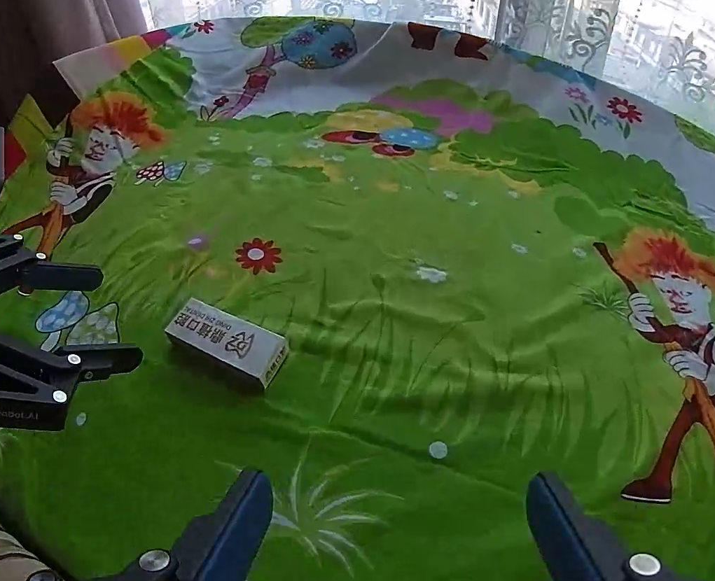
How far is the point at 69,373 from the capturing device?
0.556 feet

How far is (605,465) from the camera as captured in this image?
0.204 meters

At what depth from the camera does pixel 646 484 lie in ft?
0.634

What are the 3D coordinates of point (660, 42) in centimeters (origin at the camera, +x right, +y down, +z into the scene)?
(36.0, -33.6, 37.6)

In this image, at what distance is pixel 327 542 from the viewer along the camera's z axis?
0.191 meters

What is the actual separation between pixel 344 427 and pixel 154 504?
0.121 meters

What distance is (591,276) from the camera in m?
0.297

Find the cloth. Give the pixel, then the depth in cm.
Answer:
(475, 367), 25.0 cm

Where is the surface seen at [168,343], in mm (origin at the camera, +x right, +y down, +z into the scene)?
(-129, 32, 272)

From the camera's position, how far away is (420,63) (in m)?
0.479

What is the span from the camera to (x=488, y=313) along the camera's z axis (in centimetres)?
27.6

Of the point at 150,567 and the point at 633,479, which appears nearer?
the point at 150,567

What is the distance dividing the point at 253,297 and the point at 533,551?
23.6cm

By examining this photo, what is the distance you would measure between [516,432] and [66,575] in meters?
0.290

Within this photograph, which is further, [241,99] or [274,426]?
[241,99]

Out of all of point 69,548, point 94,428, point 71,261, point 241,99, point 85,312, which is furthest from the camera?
point 241,99

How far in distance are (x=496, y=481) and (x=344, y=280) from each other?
0.542ft

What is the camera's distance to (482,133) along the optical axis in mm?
421
